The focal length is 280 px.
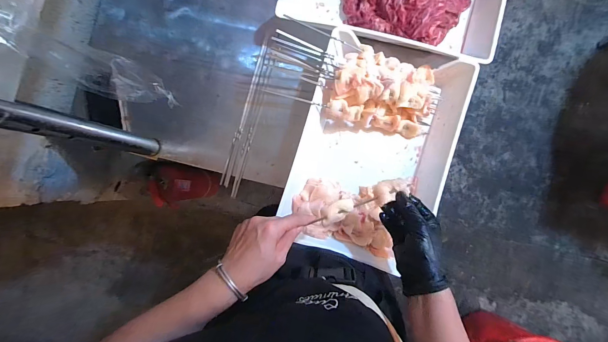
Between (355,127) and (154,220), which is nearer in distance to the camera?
(355,127)

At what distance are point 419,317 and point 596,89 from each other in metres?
1.668

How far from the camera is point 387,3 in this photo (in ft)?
1.702

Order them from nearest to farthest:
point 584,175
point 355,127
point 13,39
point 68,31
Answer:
point 13,39 → point 355,127 → point 68,31 → point 584,175

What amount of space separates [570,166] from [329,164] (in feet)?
5.005

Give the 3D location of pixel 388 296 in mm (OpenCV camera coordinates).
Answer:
(120, 179, 401)

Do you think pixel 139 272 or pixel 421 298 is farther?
pixel 139 272

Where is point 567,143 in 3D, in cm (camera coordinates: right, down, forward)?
(131.1, -13.6, 139.5)

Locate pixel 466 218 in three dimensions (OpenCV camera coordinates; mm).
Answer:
(728, 213, 1257)

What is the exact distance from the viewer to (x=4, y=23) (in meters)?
0.252

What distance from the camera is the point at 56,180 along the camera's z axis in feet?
2.221

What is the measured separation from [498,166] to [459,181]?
19.3 cm

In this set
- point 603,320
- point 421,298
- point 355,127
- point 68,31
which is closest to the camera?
point 421,298

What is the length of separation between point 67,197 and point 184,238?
2.254 ft

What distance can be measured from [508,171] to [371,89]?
112.8cm

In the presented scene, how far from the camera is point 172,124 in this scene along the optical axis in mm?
568

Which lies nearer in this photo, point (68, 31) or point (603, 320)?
point (68, 31)

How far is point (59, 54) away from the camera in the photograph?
0.600 metres

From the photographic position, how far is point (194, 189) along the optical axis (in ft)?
3.295

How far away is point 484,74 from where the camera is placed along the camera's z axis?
4.139ft

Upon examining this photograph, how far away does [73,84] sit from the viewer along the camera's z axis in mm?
645

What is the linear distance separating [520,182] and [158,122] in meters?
1.447

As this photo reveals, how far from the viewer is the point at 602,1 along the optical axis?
1.309m
